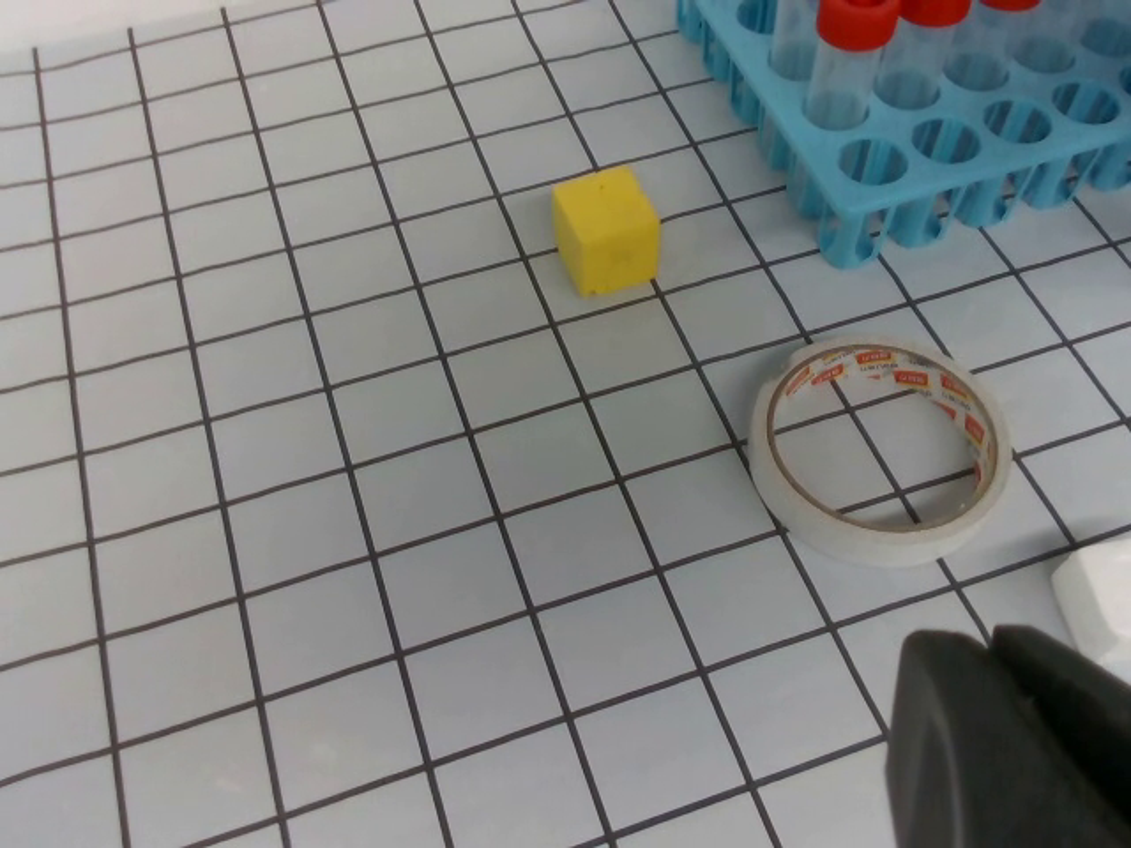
> If a crop box centered on the tape roll were slid until it was centered on the white cube at pixel <1093, 582>, would it slide right or left?
Right
> If a cover slid in from the right edge of the image, would the white cube at pixel <1093, 582> be hidden before or after the tape roll?
Before
> Is the arm less likely to bump nearby things while moving the tape roll than while moving the yellow cube at pixel <607, 221>?
No
> With a gradient filter shading the upper part of the frame, which of the yellow cube at pixel <607, 221> or the tape roll receives heavier shading?
The yellow cube
> If the yellow cube at pixel <607, 221> and the tape roll were each packed in a box cut exactly to size, which box would the tape roll go into, the smaller box or the bigger box?
The bigger box
